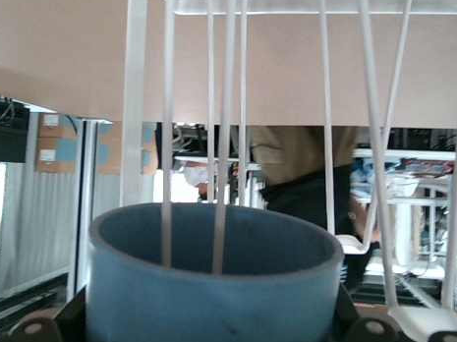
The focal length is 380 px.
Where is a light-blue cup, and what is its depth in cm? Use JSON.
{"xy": [182, 321], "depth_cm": 8.2}
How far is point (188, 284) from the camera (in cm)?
8.2
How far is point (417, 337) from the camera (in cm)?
14.4
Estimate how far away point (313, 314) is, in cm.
9.4
